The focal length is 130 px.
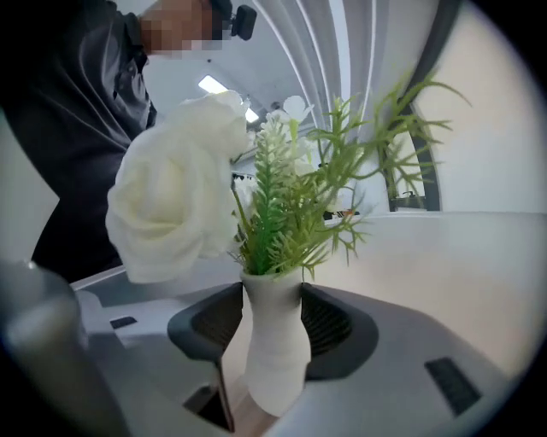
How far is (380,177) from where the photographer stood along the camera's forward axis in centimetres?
137.5

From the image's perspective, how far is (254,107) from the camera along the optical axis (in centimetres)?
205.5

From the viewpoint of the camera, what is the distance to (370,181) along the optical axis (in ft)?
4.83

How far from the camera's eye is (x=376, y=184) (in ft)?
4.67
